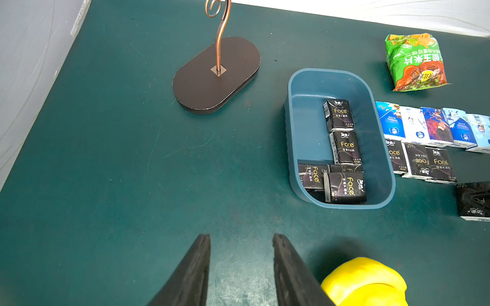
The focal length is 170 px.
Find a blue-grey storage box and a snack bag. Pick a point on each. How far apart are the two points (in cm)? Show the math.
Blue-grey storage box: at (315, 85), depth ≈ 35.9 cm
Snack bag: at (414, 59), depth ≈ 37.8 cm
Difference in the image plane ≈ 23.6 cm
Depth difference = 37.8 - 35.9 = 1.9 cm
Total distance = sqrt(difference in the image plane^2 + depth difference^2) = sqrt(23.6^2 + 1.9^2) = 23.7 cm
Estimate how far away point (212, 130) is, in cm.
34.3
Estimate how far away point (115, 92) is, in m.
0.355
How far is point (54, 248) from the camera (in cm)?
26.3
